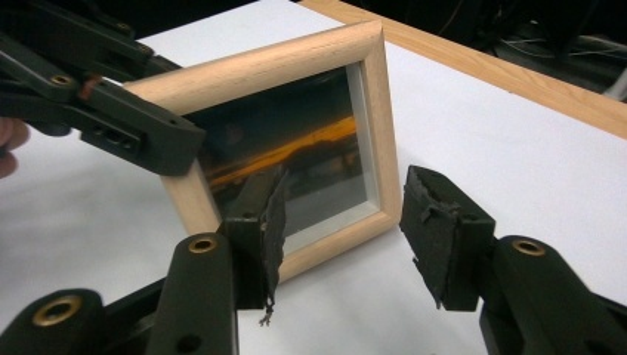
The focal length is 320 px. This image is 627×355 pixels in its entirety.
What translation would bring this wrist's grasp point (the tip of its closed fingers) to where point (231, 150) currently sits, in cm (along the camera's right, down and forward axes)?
(-4.8, -1.9, 4.1)

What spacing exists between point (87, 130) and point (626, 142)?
366mm

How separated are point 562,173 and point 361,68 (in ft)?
0.615

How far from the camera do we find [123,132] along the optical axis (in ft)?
0.378

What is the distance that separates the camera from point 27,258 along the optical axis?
211 millimetres

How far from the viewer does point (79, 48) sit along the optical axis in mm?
149

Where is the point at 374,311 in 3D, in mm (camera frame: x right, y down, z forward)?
(34, 75, 178)

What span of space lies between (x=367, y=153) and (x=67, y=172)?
24.9 cm

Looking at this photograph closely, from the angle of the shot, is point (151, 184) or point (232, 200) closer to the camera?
point (232, 200)

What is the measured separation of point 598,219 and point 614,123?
15.9cm

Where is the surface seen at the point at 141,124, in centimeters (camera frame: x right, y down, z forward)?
(-6.2, -1.9, 11.6)

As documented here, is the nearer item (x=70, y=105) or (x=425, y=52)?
(x=70, y=105)

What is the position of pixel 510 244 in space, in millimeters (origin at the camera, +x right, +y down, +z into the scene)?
(40, 14, 64)

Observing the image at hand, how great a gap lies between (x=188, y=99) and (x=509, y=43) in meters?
1.975

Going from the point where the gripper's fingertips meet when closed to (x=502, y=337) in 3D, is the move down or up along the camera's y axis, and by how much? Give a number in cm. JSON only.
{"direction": "down", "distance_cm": 2.4}

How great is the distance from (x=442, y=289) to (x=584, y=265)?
0.179m

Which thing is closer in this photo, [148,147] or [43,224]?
[148,147]

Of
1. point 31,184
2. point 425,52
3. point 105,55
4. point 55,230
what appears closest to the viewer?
point 105,55

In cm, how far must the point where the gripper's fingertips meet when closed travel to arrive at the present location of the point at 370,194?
8.7

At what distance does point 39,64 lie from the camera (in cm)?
10.5

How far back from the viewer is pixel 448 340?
16.6 cm

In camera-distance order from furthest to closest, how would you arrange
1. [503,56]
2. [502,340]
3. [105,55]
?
[503,56], [105,55], [502,340]

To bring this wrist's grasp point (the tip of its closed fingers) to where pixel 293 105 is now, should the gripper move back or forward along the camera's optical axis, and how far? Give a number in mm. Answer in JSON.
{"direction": "forward", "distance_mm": 46}

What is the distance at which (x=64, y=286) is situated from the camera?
196 millimetres

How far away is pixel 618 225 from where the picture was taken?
20.8cm

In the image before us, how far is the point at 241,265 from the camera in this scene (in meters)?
0.075

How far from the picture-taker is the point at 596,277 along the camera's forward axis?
185 millimetres
